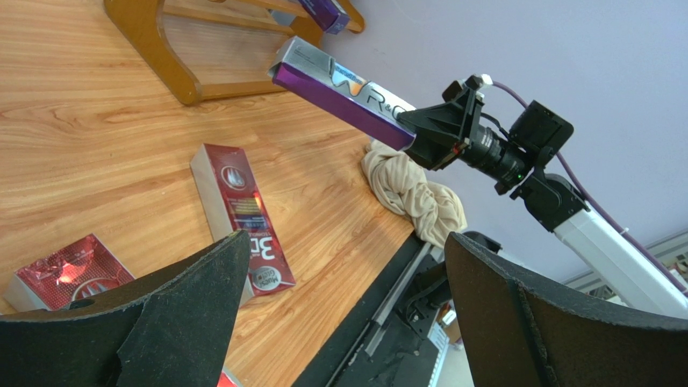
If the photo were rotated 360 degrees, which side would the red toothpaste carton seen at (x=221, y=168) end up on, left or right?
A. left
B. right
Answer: A
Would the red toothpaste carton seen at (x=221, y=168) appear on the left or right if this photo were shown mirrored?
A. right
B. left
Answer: A
